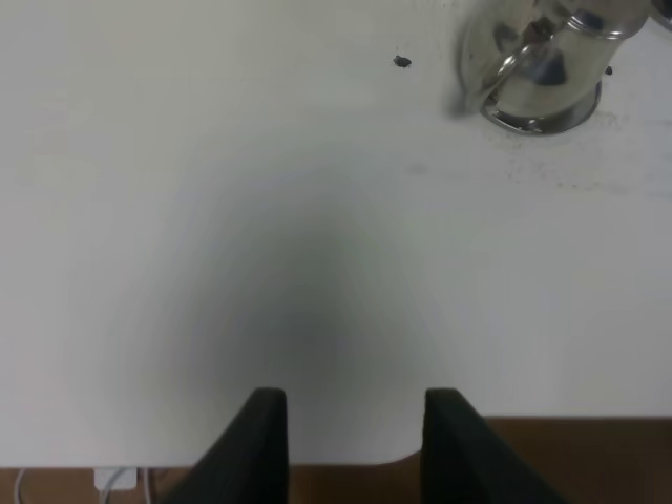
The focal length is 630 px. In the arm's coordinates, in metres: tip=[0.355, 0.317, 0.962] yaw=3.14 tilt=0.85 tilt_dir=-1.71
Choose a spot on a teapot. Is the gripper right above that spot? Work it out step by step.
Teapot: pixel (546, 58)
Where the gripper would land: (280, 499)
Error right in the picture ~ 0.132 m
Error up in the picture ~ 0.218 m
Picture right, in the arm's axes = (cos(yaw), sin(yaw)) = (cos(3.14), sin(3.14)) = (-1.000, 0.002)
Picture up, in the arm's axes = (-sin(yaw), cos(yaw)) = (-0.002, -1.000)
Move = error right * picture right + error up * picture up = 0.132 * (-1.000, 0.002) + 0.218 * (-0.002, -1.000) = (-0.132, -0.218) m
Goal = tip + move = (0.355, 0.317) + (-0.132, -0.218) = (0.223, 0.099) m
Length of the move = sqrt((-0.132)**2 + (-0.218)**2) = 0.255 m
Lined up (within 0.02 m)? 0.255 >= 0.02, so no
